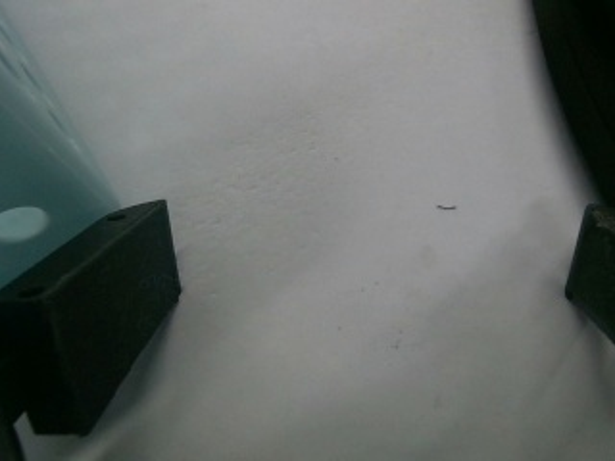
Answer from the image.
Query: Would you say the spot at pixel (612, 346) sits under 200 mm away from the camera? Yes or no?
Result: Yes.
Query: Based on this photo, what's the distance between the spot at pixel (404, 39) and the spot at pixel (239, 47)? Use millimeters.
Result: The segment joining the spot at pixel (404, 39) and the spot at pixel (239, 47) has a length of 51 mm.
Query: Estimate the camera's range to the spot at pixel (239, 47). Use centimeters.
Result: The z-distance from the camera to the spot at pixel (239, 47) is 13.0 cm.
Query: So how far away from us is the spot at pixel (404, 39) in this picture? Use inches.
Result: The depth of the spot at pixel (404, 39) is 5.0 in.
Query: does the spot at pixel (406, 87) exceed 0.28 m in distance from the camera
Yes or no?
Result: No.
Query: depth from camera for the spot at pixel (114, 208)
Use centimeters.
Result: Relative to the camera, the spot at pixel (114, 208) sits at a depth of 10.4 cm.
